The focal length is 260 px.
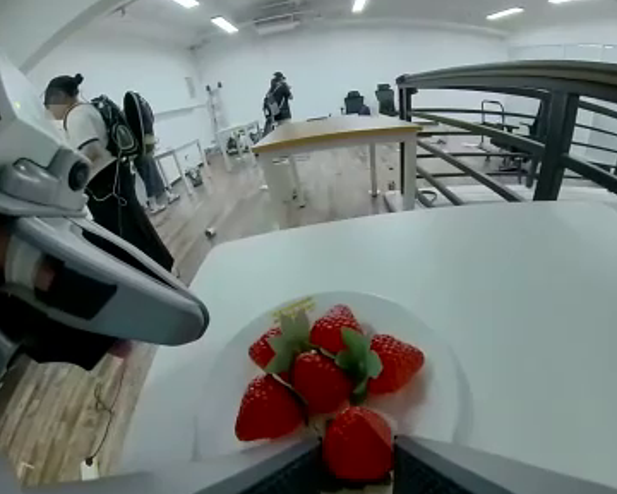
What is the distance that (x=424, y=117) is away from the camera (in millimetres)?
1401

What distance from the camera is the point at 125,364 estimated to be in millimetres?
1269

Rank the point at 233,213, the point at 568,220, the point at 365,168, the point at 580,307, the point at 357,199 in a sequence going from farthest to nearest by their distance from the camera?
the point at 365,168 → the point at 233,213 → the point at 357,199 → the point at 568,220 → the point at 580,307

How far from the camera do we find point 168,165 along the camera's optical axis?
4.991 meters

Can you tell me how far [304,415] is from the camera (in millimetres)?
114

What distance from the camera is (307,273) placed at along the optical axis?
24.2 cm

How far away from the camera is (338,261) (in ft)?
0.811

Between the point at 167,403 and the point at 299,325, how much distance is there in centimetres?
12.0

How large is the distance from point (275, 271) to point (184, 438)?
6.44 inches

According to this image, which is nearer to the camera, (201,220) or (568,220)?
(568,220)

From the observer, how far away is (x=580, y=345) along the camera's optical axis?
106mm

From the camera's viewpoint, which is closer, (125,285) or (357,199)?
(125,285)

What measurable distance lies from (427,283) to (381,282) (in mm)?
39

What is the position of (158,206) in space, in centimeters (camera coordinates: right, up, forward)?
(-231.8, 68.7, 395.0)

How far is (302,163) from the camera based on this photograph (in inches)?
162.25

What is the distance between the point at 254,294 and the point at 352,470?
176 mm

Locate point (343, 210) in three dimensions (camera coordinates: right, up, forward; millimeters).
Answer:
(306, 333, 2325)

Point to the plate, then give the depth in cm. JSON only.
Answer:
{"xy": [439, 388], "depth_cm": 10.8}
